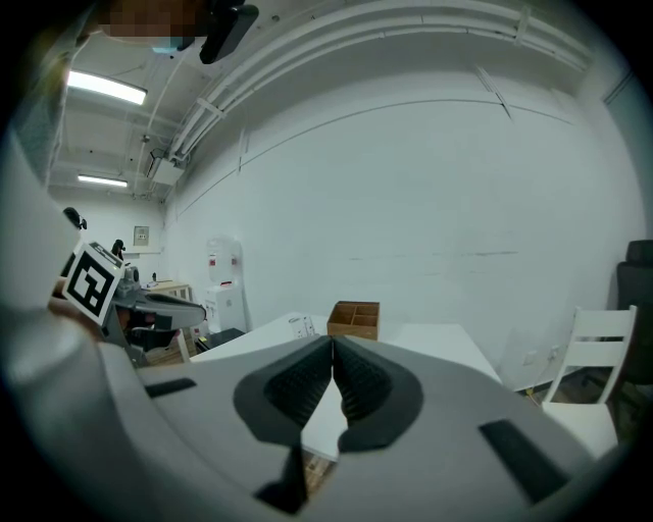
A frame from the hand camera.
Prompt: Where along the depth axis is point [327, 231], counting from the camera? Round it. Reply in plain English.
Response: 101 cm.

Prompt: Depth to point [309, 116], please. Round it. Reply in plain English.
Response: About 106 cm.

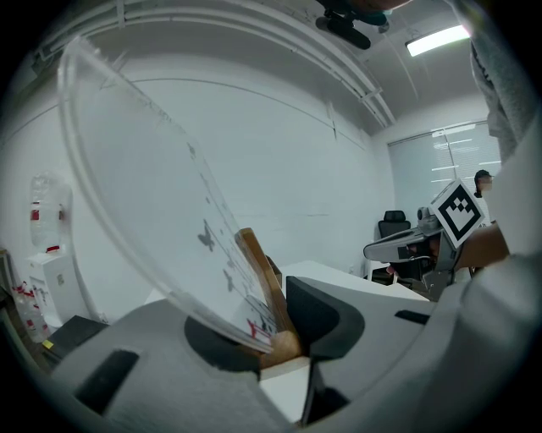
Prompt: Where along the depth axis is point [253, 190], counting from the camera? Round it. Reply in plain English.
Response: 86 cm.

Prompt: Depth to point [321, 102], please. Round it. Reply in plain English.
Response: About 127 cm.

